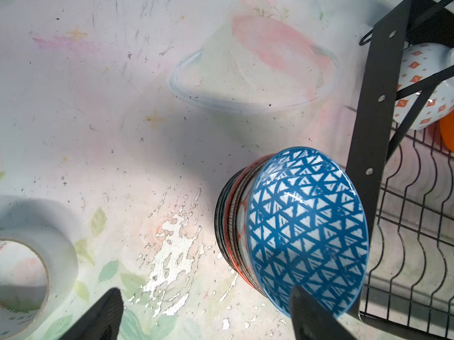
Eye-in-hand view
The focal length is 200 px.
Which side of the blue triangle-patterned bowl seen at (307, 229) do I nudge, right or left, so it ends up closer to the middle of the image?
Answer: Right
Stitching this image onto the right end of a panorama, would the dish rack seen at (429, 195) sit nearer the stitch line than the far edge?
Answer: No
